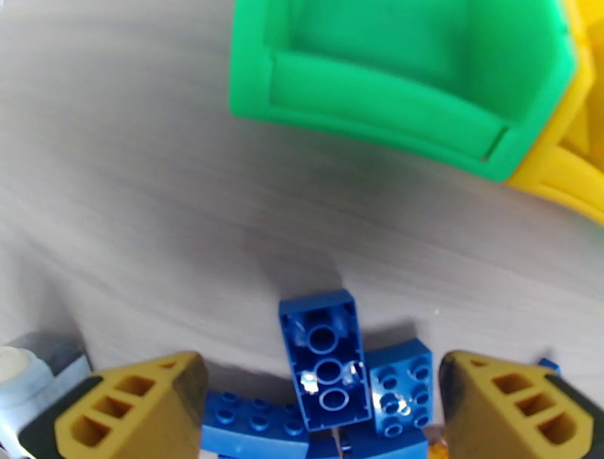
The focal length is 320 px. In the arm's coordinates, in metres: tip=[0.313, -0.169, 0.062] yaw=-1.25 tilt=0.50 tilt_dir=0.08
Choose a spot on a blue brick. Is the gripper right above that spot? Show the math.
Blue brick: at (319, 324)
Going straight down, the gripper lands at: (309, 336)
Gap right in the picture ≈ 0.004 m
Gap up in the picture ≈ 0.006 m
Picture right, in the arm's axes = (cos(yaw), sin(yaw)) = (cos(-1.25), sin(-1.25)) = (0.315, -0.949)
Picture up, in the arm's axes = (-sin(yaw), cos(yaw)) = (0.949, 0.315)
Move = gap right · picture right + gap up · picture up = 0.004 · (0.315, -0.949) + 0.006 · (0.949, 0.315) = (0.007, -0.002) m
New position = tip + move = (0.313, -0.169) + (0.007, -0.002) = (0.320, -0.171) m
Distance to move = √(0.007² + (-0.002)²) = 0.007 m
Lined up (within 0.02 m)? 0.007 < 0.02, so yes
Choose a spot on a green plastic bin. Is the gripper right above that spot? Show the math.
Green plastic bin: at (457, 83)
Going straight down, the gripper lands at: (309, 336)
Gap right in the picture ≈ 0.081 m
Gap up in the picture ≈ 0.124 m
Picture right, in the arm's axes = (cos(yaw), sin(yaw)) = (cos(-1.25), sin(-1.25)) = (0.315, -0.949)
Picture up, in the arm's axes = (-sin(yaw), cos(yaw)) = (0.949, 0.315)
Move = gap right · picture right + gap up · picture up = 0.081 · (0.315, -0.949) + 0.124 · (0.949, 0.315) = (0.143, -0.038) m
New position = tip + move = (0.313, -0.169) + (0.143, -0.038) = (0.456, -0.207) m
Distance to move = √(0.143² + (-0.038)²) = 0.148 m
Lined up (within 0.02 m)? 0.148 ≥ 0.02, so no
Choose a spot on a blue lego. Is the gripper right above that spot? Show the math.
Blue lego: at (399, 368)
Going straight down, the gripper lands at: (309, 336)
Gap right in the picture ≈ 0.042 m
Gap up in the picture ≈ -0.019 m
Picture right, in the arm's axes = (cos(yaw), sin(yaw)) = (cos(-1.25), sin(-1.25)) = (0.315, -0.949)
Picture up, in the arm's axes = (-sin(yaw), cos(yaw)) = (0.949, 0.315)
Move = gap right · picture right + gap up · picture up = 0.042 · (0.315, -0.949) + (-0.019) · (0.949, 0.315) = (-0.005, -0.046) m
New position = tip + move = (0.313, -0.169) + (-0.005, -0.046) = (0.308, -0.215) m
Distance to move = √((-0.005)² + (-0.046)²) = 0.046 m
Lined up (within 0.02 m)? 0.046 ≥ 0.02, so no
